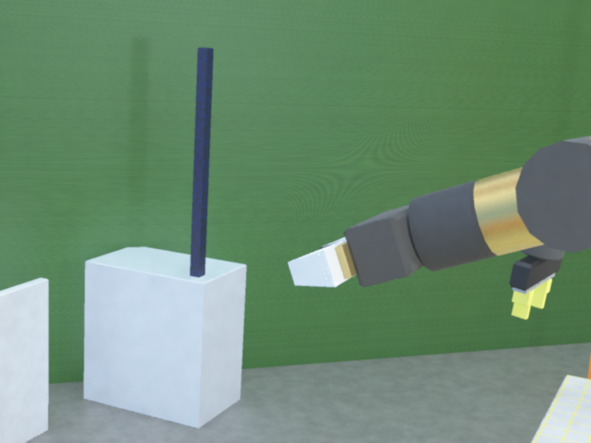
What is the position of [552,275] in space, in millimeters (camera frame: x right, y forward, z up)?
(398, 1466, -84)

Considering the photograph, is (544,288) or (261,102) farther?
(261,102)

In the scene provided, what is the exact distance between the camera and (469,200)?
0.634m

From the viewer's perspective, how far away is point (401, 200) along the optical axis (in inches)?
148.88

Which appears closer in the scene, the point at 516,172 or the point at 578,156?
the point at 578,156

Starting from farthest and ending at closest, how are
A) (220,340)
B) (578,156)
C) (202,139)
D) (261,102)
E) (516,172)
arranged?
(261,102)
(220,340)
(202,139)
(516,172)
(578,156)

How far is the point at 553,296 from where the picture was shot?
13.594 feet

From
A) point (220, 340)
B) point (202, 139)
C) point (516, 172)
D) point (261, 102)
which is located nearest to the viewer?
point (516, 172)

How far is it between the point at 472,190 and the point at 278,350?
3146 millimetres

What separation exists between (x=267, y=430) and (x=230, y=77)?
126.0 cm

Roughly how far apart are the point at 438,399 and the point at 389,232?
298.3 centimetres

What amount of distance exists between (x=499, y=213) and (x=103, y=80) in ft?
9.239

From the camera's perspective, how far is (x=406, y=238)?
64.9cm

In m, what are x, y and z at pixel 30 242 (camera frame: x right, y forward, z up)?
(-0.928, 3.311, -0.074)

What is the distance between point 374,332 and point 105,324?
3.844ft

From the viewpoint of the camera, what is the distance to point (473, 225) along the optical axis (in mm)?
630

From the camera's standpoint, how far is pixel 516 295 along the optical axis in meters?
1.392

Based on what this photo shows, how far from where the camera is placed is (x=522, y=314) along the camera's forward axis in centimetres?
140.2

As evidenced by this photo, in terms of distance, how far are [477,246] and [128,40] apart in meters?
2.809

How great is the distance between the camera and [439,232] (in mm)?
641

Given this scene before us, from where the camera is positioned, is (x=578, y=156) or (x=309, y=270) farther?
(x=309, y=270)

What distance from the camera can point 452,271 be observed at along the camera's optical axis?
393.6cm

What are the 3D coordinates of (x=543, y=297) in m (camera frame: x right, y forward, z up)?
(0.382, 1.456, -0.117)
